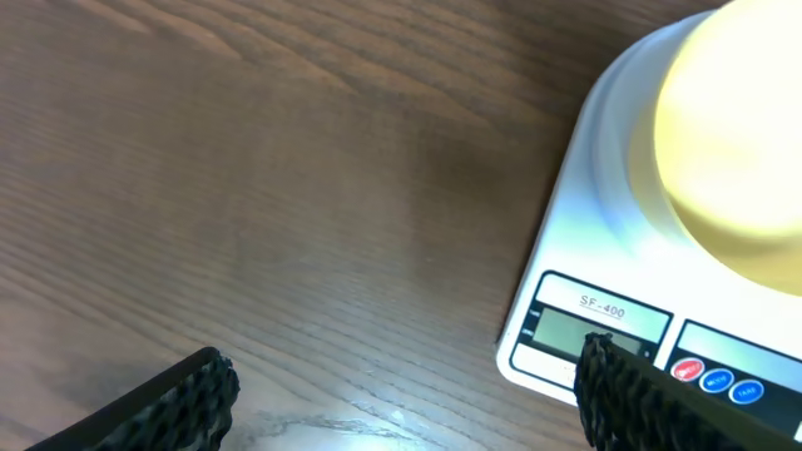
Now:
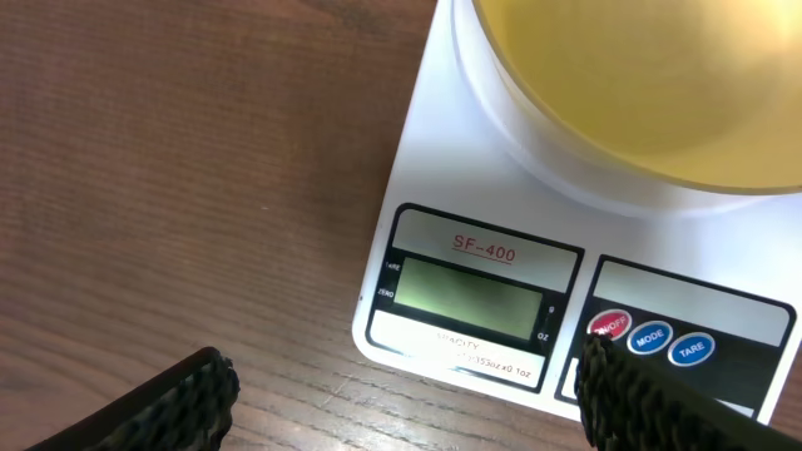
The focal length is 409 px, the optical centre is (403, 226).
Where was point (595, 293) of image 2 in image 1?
[679, 345]
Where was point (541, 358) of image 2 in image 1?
hidden
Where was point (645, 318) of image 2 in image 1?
[714, 366]
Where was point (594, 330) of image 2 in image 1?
[677, 371]
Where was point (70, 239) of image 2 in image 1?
[274, 269]
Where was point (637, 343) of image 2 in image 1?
[707, 384]
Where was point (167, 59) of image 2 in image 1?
[360, 140]
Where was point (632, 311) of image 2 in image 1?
[705, 360]
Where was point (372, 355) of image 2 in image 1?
[512, 377]
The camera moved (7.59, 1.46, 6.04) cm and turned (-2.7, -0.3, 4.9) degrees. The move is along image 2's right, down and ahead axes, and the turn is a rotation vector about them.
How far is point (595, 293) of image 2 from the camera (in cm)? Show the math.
Match in image 1: (679, 345)
Lens distortion: small
Without the rotation = (679, 345) rotated by (2.7, 0.3, -4.9) degrees = (687, 301)
Shift in x = 687 - 595 = 92 px
Pixels from centre = 687 - 403 = 284 px
Depth = (focal length · move right - pixels from centre · move ahead) / shift = (409 · 7.59 - 284 · 6.04) / 92 = (3104.31 - 1715.36) / 92 = 1388.95 / 92 = 15.1 cm
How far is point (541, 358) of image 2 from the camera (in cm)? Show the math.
Match in image 1: hidden, so can't triangulate
Depth ≈ 14.9 cm
